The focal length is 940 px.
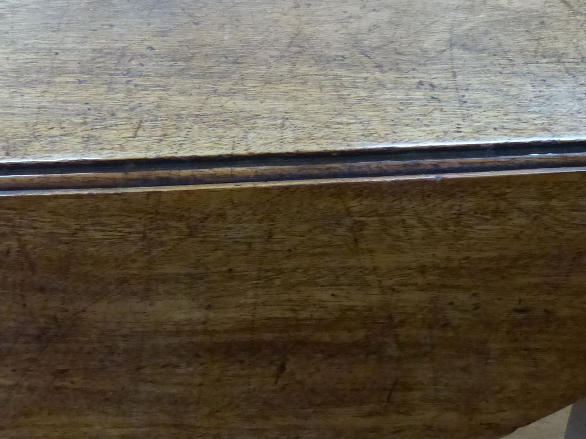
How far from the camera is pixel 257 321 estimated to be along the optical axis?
555 millimetres

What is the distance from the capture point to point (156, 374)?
57 centimetres

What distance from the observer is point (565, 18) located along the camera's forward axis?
59 cm

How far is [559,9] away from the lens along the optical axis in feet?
1.97

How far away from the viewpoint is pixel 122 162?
1.54 feet

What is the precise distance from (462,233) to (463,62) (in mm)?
101

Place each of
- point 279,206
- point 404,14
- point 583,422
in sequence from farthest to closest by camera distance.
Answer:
point 583,422 → point 404,14 → point 279,206

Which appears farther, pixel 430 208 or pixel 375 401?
pixel 375 401

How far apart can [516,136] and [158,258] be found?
0.20m

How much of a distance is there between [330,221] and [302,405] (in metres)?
0.15

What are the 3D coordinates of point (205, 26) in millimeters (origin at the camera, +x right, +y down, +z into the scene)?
(-54, -120, 570)

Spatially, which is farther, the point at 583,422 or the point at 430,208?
the point at 583,422

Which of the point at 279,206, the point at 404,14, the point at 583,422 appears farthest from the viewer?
the point at 583,422

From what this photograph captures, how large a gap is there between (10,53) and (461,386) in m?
0.34

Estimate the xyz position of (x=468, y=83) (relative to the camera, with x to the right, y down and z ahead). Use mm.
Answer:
(98, -77, 533)

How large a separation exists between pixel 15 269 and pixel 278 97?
173 millimetres

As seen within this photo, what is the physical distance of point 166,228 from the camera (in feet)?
1.62

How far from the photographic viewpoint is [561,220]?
53 centimetres

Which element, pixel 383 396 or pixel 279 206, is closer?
pixel 279 206

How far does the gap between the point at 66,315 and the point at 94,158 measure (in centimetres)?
11

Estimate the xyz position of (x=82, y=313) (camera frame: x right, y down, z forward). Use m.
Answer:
(-0.12, 0.05, 0.53)

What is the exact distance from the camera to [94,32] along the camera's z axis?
558 millimetres

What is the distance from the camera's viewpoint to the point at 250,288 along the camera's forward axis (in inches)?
21.1
